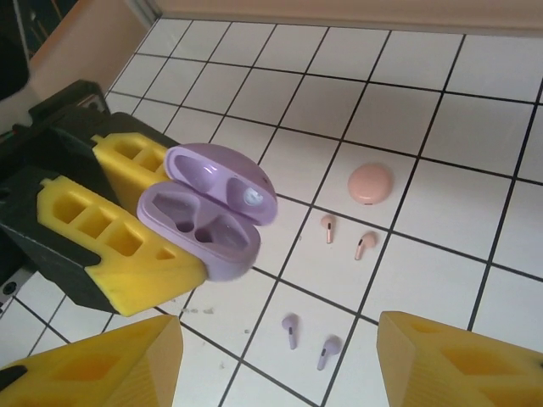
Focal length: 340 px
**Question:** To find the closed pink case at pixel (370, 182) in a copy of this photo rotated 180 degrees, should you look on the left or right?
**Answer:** Left.

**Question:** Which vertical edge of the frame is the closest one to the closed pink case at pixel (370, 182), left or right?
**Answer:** Right.

